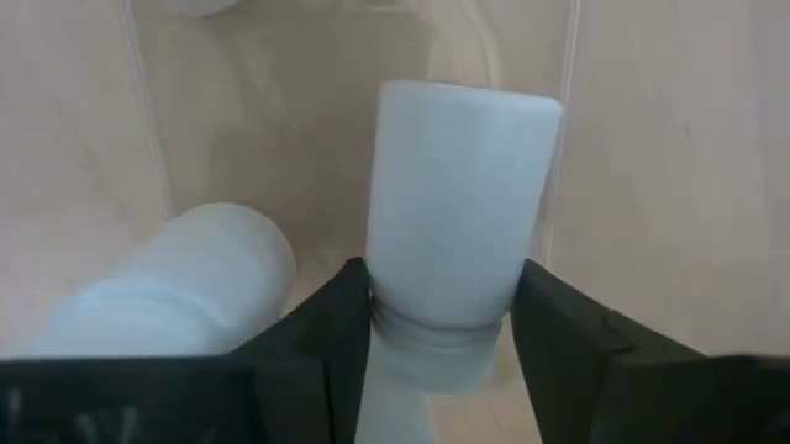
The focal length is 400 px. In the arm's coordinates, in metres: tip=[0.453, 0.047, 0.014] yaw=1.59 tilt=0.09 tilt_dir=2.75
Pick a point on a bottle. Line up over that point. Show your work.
Bottle: pixel (459, 211)
Going straight down, the gripper lands at: (432, 288)
Gap right in the picture ≈ 0.002 m
Gap up in the picture ≈ 0.027 m
Picture right, in the arm's axes = (cos(yaw), sin(yaw)) = (cos(1.59), sin(1.59)) = (-0.019, 1.000)
Picture up, in the arm's axes = (-sin(yaw), cos(yaw)) = (-1.000, -0.019)
Move = gap right × picture right + gap up × picture up = 0.002 × (-0.019, 1.000) + 0.027 × (-1.000, -0.019) = (-0.027, 0.001) m
Target = tip + move = (0.453, 0.047) + (-0.027, 0.001) = (0.426, 0.048) m
Length of the move = √((-0.027)² + 0.001²) = 0.027 m
Lined up before moving (within 0.02 m)? 0.027 ≥ 0.02, so no
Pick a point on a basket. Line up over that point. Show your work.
Basket: pixel (321, 148)
Going straight down, the gripper lands at: (432, 288)
Gap right in the picture ≈ -0.031 m
Gap up in the picture ≈ 0.037 m
Picture right, in the arm's axes = (cos(yaw), sin(yaw)) = (cos(1.59), sin(1.59)) = (-0.019, 1.000)
Picture up, in the arm's axes = (-sin(yaw), cos(yaw)) = (-1.000, -0.019)
Move = gap right × picture right + gap up × picture up = -0.031 × (-0.019, 1.000) + 0.037 × (-1.000, -0.019) = (-0.036, -0.032) m
Target = tip + move = (0.453, 0.047) + (-0.036, -0.032) = (0.417, 0.015) m
Length of the move = √((-0.036)² + (-0.032)²) = 0.048 m
Lined up before moving (within 0.02 m)? 0.048 ≥ 0.02, so no
